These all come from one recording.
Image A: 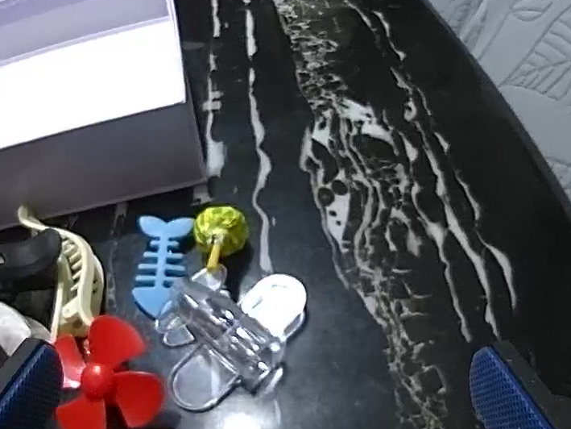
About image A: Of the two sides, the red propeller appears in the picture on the left.
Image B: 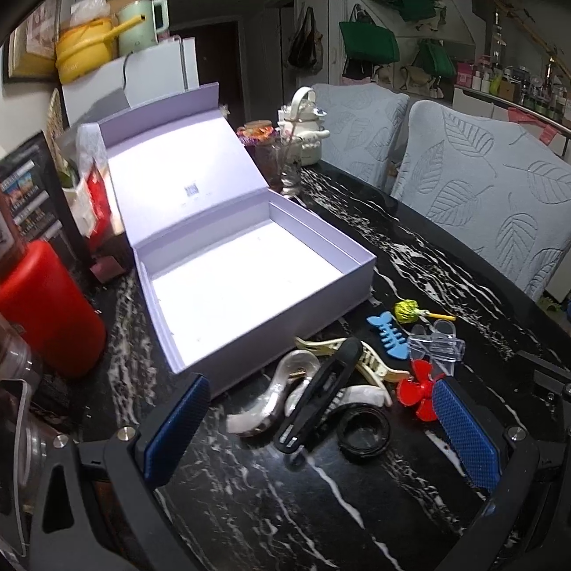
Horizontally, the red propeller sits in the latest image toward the right.
